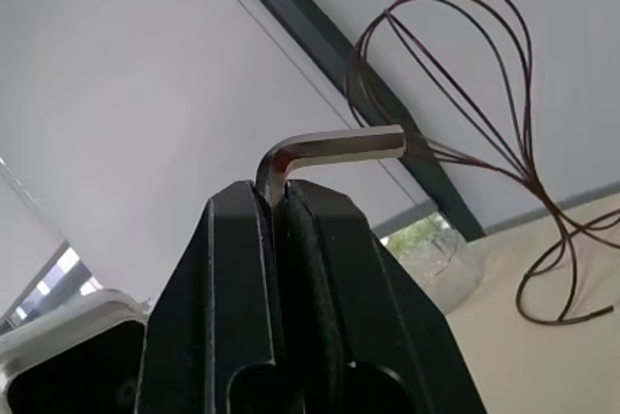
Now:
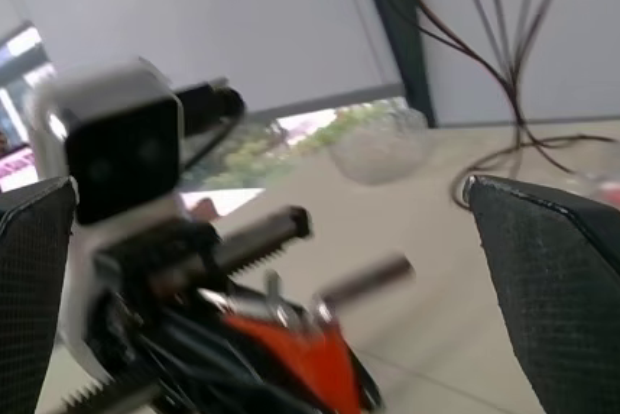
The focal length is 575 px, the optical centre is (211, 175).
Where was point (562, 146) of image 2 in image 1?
[614, 224]
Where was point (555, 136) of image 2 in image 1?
[601, 215]
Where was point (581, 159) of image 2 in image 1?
out of view
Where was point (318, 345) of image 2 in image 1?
moved
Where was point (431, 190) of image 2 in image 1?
[495, 309]
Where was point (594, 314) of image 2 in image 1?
on the gripper
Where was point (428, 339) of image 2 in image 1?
out of view
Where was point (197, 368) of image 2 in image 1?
moved
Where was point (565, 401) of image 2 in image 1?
on the gripper
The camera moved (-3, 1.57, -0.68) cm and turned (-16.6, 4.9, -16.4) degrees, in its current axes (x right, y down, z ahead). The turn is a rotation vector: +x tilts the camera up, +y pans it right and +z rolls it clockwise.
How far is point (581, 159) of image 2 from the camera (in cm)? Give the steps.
Same point in image 1: out of view, so can't triangulate
Estimated depth ≈ 52.2 cm
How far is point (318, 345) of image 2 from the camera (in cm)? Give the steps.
Same point in image 1: it moved, so can't triangulate
Estimated depth ≈ 12.2 cm
